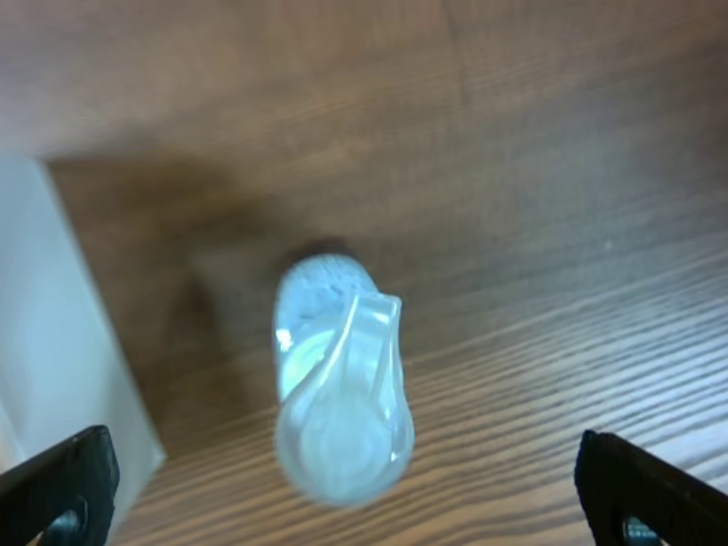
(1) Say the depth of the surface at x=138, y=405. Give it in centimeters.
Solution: 28.6
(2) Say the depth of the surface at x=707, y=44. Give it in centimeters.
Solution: 28.3
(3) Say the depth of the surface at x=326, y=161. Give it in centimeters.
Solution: 27.7
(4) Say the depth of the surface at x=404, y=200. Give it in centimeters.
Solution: 28.2
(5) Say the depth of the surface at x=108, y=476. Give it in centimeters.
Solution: 9.1
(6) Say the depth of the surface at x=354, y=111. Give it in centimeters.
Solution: 27.4
